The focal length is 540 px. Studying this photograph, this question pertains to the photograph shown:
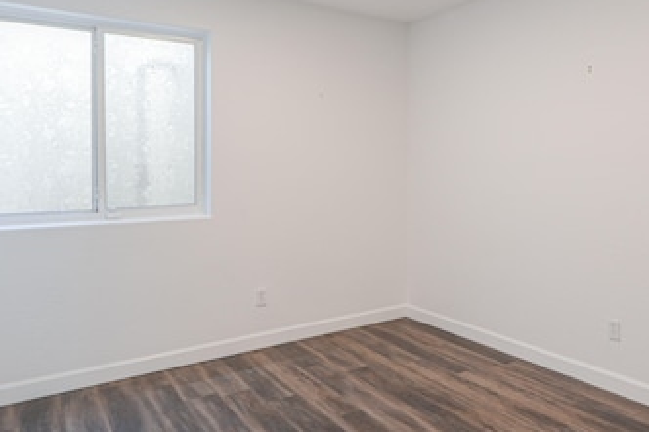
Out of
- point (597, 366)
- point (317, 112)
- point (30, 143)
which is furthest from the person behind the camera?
point (317, 112)

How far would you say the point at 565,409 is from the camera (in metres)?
2.76

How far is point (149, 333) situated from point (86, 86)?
1.59m

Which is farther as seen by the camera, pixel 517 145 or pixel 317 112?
pixel 317 112

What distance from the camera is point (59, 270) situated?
11.6 feet

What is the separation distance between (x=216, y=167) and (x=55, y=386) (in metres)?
1.54

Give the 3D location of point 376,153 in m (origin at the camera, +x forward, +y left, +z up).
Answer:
(4.50, -0.46, 0.53)

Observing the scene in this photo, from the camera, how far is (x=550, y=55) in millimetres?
3151

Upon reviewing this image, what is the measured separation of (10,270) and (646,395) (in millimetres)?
3553

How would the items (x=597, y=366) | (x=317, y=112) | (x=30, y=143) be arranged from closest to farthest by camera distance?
(x=597, y=366) < (x=30, y=143) < (x=317, y=112)

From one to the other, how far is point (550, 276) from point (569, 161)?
0.76 m

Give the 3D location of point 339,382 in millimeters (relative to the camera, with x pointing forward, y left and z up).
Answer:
(3398, -127, -995)

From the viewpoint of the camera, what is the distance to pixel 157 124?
386 centimetres

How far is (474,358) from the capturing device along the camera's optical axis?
11.8 ft

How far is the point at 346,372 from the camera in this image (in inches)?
139

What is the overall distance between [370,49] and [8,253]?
277cm

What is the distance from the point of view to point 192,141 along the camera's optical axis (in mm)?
3953

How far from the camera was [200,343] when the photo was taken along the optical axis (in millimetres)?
3928

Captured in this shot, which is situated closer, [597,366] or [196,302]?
[597,366]

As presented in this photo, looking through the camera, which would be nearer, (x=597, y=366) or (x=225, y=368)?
(x=597, y=366)

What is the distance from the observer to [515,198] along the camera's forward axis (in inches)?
139

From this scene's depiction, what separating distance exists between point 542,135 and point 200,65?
7.87 ft

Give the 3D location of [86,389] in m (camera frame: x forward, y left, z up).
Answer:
(3.60, 1.32, -0.99)
